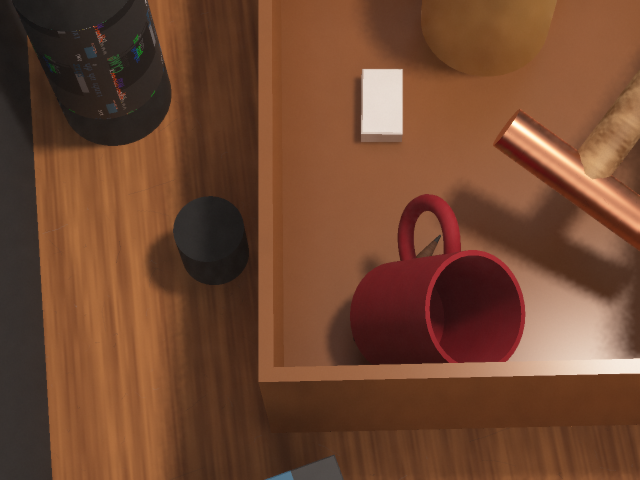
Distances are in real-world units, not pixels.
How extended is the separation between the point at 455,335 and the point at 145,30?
10.51 inches

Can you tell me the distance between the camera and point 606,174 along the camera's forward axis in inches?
29.50

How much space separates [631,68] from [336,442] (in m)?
0.329

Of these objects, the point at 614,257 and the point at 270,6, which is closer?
the point at 270,6

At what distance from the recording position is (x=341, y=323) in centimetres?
81.2

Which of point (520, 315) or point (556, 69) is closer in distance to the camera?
point (520, 315)

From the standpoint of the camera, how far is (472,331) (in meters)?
0.775

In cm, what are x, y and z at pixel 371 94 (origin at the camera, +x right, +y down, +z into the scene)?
(3.5, -9.8, 85.6)

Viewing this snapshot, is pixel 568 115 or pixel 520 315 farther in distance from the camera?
pixel 568 115

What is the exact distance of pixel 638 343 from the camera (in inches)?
31.61

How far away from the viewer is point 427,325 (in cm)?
70.4

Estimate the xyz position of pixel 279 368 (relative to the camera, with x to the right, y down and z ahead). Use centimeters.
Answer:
(-2.2, 6.9, 68.1)

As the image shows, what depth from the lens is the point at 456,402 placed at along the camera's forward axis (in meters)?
0.727

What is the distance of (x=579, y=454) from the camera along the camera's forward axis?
0.781m

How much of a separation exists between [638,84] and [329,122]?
0.218 m

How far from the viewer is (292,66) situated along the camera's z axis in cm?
88.1

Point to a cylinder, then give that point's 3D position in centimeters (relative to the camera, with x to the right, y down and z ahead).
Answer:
(211,240), at (-6.7, 0.0, 79.2)

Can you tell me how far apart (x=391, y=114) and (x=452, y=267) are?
0.134 m
